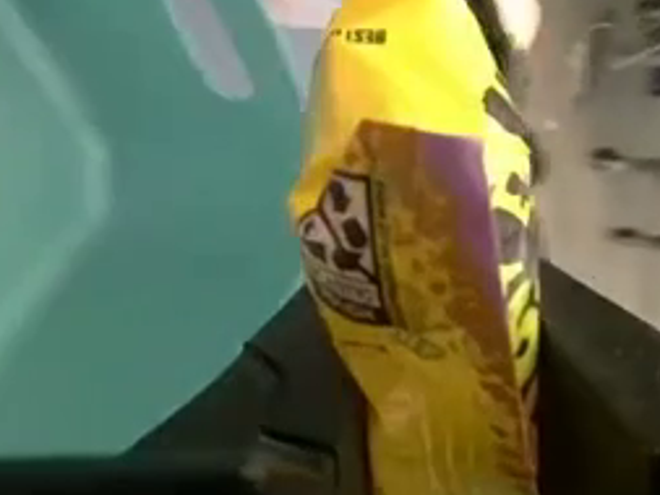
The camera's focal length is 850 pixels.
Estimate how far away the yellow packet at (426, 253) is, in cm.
7.4
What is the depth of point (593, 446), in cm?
6.9
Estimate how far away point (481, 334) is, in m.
0.07
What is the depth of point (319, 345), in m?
0.07
